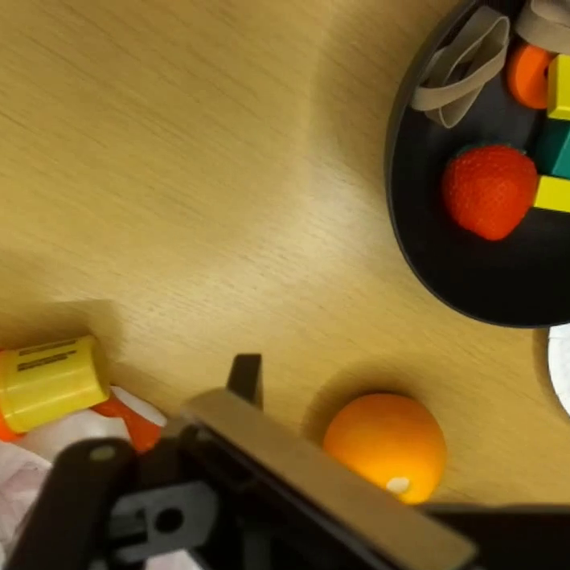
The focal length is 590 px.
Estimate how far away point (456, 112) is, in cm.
29.2
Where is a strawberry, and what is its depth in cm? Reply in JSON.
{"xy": [489, 183], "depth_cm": 28.6}
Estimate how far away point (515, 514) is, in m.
0.095
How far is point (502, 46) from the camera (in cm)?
27.2
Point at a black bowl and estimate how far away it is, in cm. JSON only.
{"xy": [543, 278], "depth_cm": 32.9}
